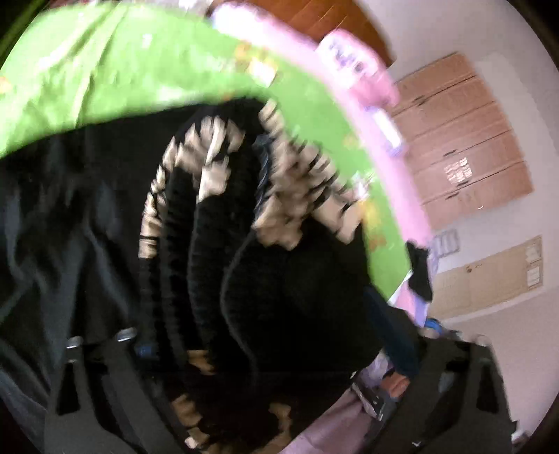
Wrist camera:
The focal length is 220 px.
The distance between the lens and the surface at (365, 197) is 16 in.
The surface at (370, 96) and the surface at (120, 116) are 66 in apart.
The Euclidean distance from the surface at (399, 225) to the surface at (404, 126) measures 89 in.
